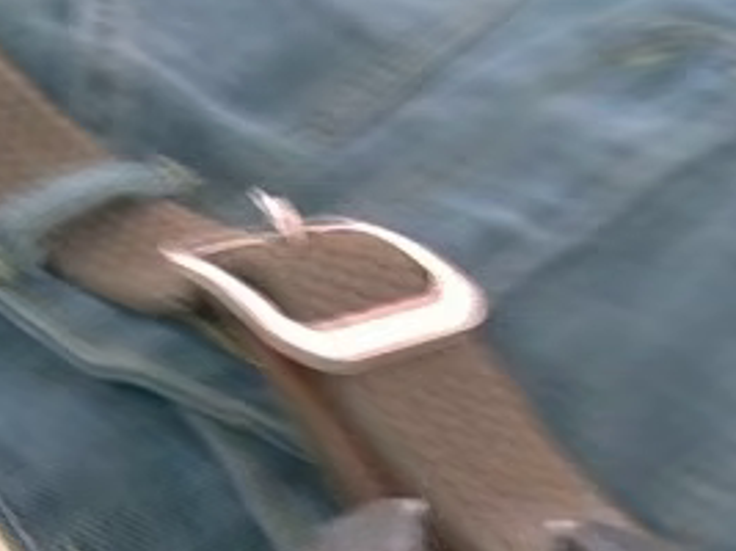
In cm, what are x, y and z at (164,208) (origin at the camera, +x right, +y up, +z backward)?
(-3.5, 1.1, -18.9)

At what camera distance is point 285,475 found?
0.489 feet

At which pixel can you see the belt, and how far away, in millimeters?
(450,447), 141 millimeters

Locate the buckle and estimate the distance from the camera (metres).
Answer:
(326, 296), 0.160 metres

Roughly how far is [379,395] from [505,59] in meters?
0.12

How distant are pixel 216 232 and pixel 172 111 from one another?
0.181 ft

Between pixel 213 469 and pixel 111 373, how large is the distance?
2.2 centimetres

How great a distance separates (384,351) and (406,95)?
0.316 feet

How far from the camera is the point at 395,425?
14.1 cm

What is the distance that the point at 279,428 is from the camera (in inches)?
5.97

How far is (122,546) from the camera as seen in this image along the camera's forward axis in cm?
14.7

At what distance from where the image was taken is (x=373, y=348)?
0.15m

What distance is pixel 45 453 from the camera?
0.510 ft

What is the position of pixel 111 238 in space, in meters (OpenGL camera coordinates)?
(-0.042, 0.006, -0.181)

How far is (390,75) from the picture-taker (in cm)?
23.8

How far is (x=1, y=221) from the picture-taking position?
0.18 metres
